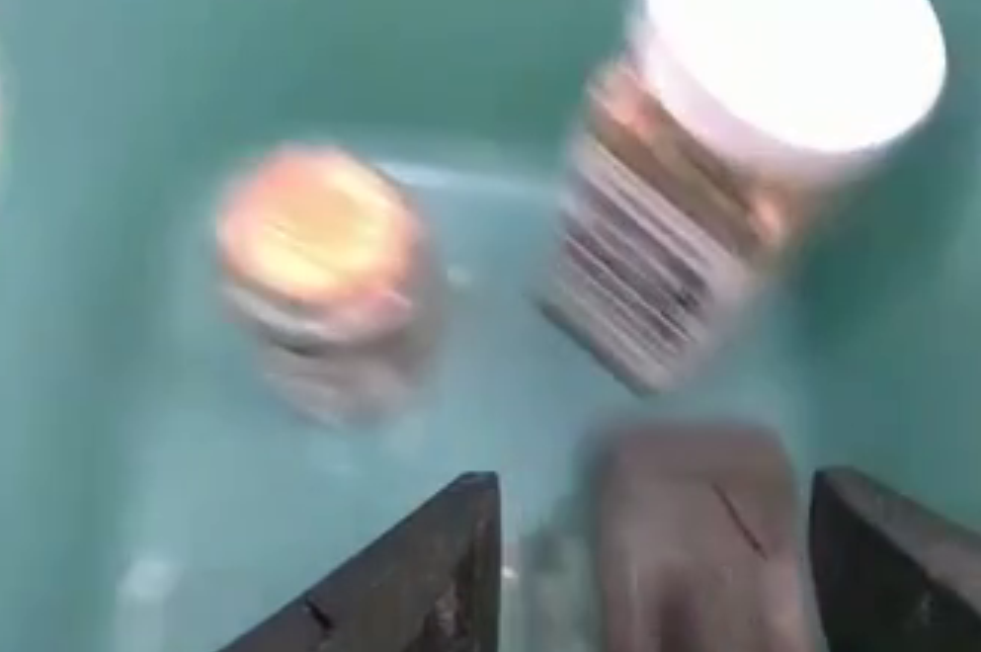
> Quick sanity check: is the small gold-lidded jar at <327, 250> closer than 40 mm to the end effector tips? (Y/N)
N
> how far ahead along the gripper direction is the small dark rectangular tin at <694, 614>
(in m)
About 0.05 m
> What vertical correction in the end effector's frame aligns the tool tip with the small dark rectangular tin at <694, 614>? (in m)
Down 0.05 m
